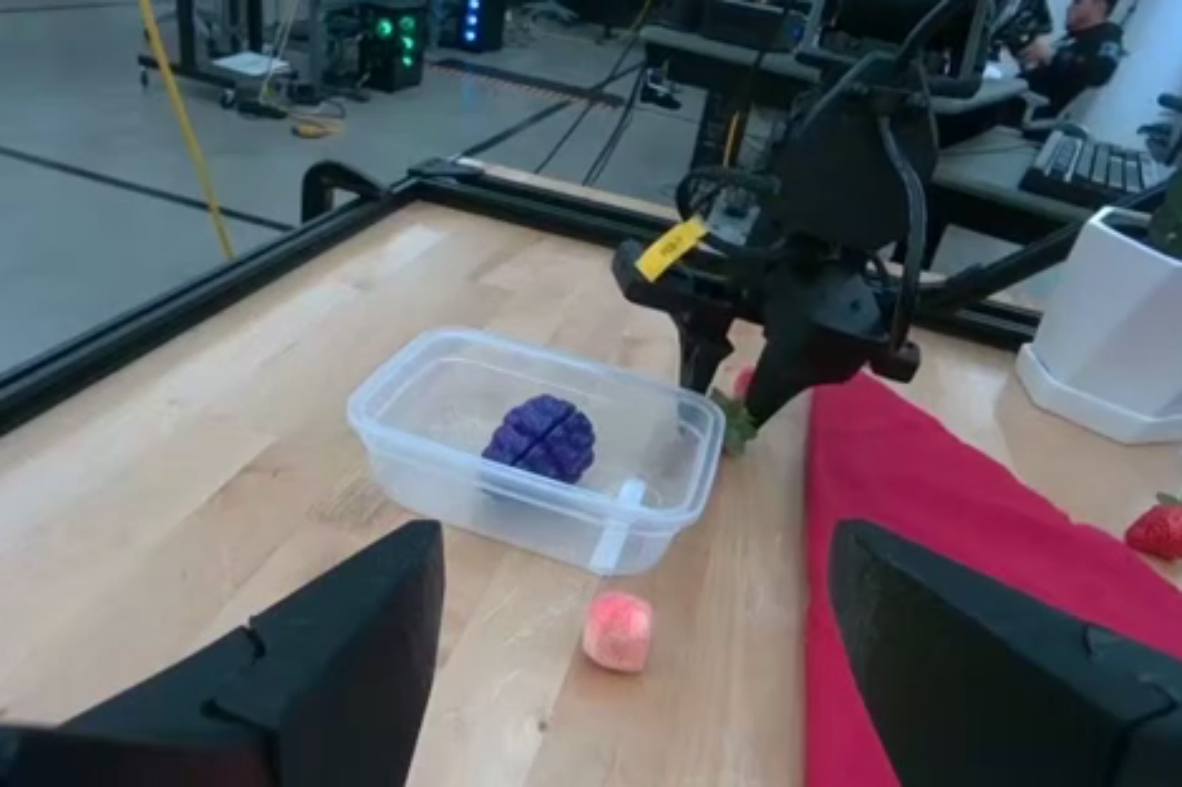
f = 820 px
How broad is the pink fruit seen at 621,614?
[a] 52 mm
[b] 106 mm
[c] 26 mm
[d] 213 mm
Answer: c
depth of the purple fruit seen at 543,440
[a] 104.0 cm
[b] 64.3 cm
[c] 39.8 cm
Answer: c
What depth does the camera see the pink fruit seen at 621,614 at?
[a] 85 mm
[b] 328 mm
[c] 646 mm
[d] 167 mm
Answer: b
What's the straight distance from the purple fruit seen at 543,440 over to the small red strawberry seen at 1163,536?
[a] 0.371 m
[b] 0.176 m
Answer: a
